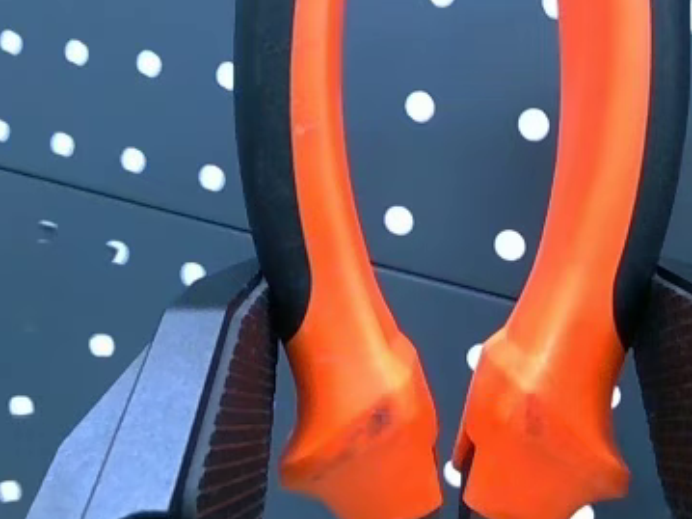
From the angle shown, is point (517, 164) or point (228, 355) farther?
point (517, 164)

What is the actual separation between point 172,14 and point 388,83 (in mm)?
55

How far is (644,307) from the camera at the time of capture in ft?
0.297

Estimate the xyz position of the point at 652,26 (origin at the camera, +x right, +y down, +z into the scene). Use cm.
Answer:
(3.1, -2.3, 7.4)

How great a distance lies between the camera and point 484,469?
0.086m

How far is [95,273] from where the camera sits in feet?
0.618

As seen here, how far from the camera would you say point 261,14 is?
0.255ft

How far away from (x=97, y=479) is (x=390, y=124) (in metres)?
0.110

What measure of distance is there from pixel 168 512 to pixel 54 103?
0.497ft

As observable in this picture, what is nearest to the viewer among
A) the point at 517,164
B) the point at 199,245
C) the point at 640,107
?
the point at 640,107

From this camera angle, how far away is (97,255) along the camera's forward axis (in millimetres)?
188

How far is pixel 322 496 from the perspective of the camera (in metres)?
0.088

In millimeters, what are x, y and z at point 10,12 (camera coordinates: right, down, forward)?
(-85, -62, 191)

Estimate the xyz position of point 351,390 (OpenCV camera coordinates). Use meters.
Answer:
(0.001, 0.014, 0.085)

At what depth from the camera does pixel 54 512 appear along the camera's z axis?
0.063 metres

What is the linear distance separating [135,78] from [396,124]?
0.065 metres

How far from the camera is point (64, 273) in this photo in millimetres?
192

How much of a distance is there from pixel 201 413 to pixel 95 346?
13.0cm

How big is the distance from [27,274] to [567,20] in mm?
160

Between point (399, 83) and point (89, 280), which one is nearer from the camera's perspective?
point (399, 83)

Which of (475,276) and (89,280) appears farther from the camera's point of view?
(89,280)

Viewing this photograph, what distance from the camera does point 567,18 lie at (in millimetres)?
78

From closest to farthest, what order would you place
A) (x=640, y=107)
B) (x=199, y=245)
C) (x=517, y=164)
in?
(x=640, y=107) < (x=517, y=164) < (x=199, y=245)
